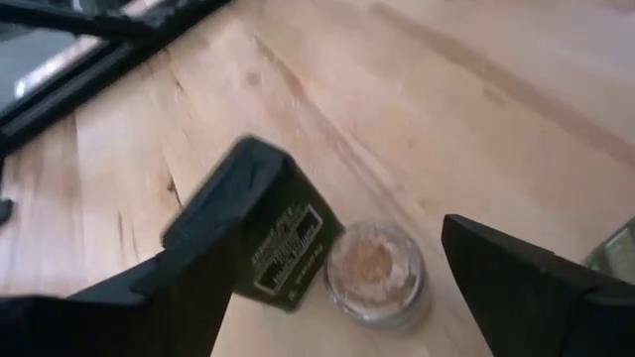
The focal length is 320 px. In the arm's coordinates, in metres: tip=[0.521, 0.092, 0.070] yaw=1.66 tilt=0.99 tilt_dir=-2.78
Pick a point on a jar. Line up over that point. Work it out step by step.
Jar: pixel (375, 278)
Where the gripper would land: (359, 249)
Error right in the picture ≈ 0.005 m
Error up in the picture ≈ -0.011 m
Picture right, in the arm's axes = (cos(yaw), sin(yaw)) = (cos(1.66), sin(1.66)) = (-0.089, 0.996)
Picture up, in the arm's axes = (-sin(yaw), cos(yaw)) = (-0.996, -0.089)
Move = error right * picture right + error up * picture up = 0.005 * (-0.089, 0.996) + (-0.011) * (-0.996, -0.089) = (0.011, 0.006) m
Goal = tip + move = (0.521, 0.092) + (0.011, 0.006) = (0.532, 0.098) m
Length of the move = sqrt(0.011^2 + 0.006^2) = 0.013 m
Lined up to begin with (within 0.02 m)? 0.013 < 0.02, so yes
